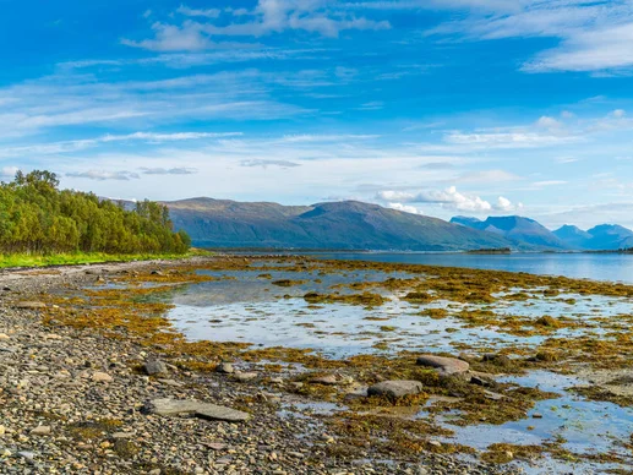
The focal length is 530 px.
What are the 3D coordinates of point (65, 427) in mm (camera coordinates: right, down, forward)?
(-5765, 4380, 12356)

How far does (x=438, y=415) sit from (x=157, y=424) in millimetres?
7921

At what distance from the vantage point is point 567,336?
31.2 metres

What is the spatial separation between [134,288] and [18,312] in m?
26.6

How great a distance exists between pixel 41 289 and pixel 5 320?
84.5ft

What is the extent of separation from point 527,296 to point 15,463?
5527 centimetres

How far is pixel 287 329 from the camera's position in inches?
1288

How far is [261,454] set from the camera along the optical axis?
11622 millimetres

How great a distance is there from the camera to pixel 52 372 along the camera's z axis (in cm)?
1733

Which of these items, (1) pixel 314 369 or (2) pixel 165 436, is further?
(1) pixel 314 369

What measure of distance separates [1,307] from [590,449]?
3479 centimetres

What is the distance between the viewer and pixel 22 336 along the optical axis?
23935 millimetres

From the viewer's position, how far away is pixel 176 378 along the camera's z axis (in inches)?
738

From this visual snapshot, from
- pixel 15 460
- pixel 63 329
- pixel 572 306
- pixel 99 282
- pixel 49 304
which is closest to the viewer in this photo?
pixel 15 460

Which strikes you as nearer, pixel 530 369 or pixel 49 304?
pixel 530 369

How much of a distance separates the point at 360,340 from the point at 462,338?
19.9 ft

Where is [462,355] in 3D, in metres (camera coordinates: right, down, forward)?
(6.82, 5.54, 24.74)

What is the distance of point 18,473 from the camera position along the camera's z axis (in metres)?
9.63

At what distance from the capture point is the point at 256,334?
100ft

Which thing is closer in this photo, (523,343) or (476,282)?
(523,343)

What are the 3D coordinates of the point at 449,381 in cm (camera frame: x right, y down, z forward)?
(473, 509, 1871)

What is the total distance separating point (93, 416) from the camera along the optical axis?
43.6ft

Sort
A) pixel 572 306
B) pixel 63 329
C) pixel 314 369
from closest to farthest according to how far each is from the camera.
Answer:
pixel 314 369 → pixel 63 329 → pixel 572 306
